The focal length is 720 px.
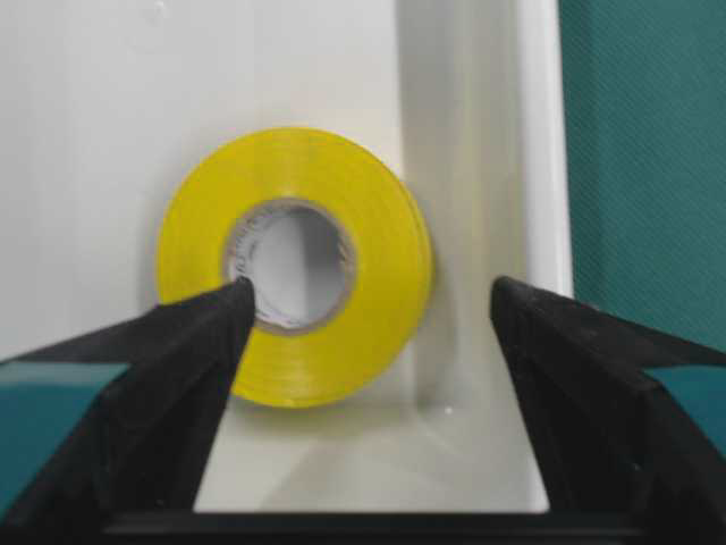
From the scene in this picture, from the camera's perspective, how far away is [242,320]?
15.7cm

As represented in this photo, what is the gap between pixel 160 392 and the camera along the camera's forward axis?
4.48 inches

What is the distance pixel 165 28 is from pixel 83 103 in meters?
0.034

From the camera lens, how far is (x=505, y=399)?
180 mm

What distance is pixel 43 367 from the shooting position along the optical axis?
0.345ft

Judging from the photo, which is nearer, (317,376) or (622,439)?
(622,439)

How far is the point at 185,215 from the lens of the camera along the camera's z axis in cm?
19.2

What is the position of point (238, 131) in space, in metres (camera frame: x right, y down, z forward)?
(-0.033, -0.040, 0.211)

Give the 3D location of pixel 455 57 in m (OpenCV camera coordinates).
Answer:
(0.028, -0.058, 0.198)

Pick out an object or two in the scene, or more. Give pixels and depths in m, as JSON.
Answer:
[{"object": "yellow tape", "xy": [295, 266], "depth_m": 0.202}]

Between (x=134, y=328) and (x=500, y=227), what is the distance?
0.090m

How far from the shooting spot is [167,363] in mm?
115

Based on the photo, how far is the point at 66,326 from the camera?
220mm

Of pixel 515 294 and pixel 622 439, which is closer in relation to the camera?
pixel 622 439

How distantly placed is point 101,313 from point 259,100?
0.262 feet

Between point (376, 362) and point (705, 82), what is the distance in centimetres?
11.4

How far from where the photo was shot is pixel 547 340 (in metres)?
0.130
